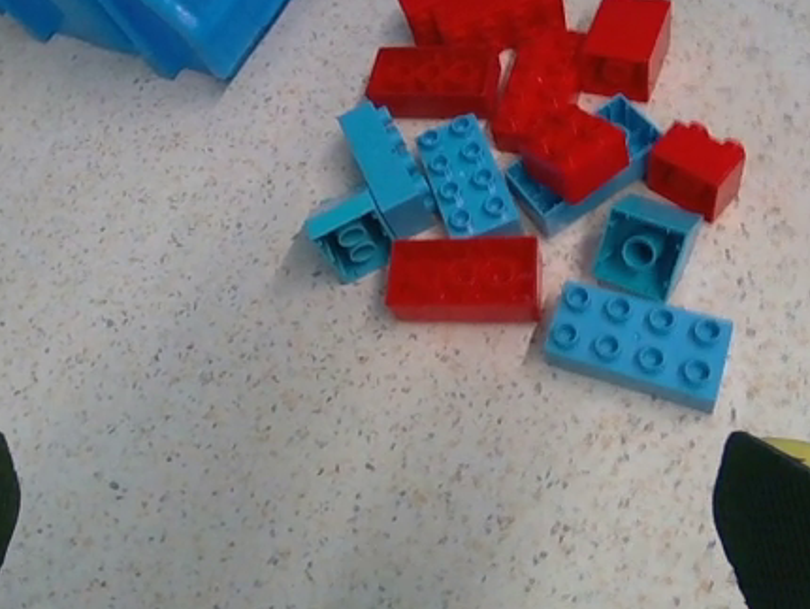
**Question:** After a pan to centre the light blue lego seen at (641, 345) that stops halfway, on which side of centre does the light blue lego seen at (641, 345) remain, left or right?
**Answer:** Right.

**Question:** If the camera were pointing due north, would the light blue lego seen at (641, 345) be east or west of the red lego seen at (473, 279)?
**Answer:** East.

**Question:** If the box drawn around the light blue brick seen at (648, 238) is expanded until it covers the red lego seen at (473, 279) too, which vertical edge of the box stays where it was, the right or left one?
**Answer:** Right.

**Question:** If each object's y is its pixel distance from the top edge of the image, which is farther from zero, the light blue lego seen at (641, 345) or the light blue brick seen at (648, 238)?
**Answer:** The light blue lego.

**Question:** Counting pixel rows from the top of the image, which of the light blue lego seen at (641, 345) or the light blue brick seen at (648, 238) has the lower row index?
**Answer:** The light blue brick.

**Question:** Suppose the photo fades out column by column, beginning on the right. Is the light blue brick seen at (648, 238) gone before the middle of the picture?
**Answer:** Yes.

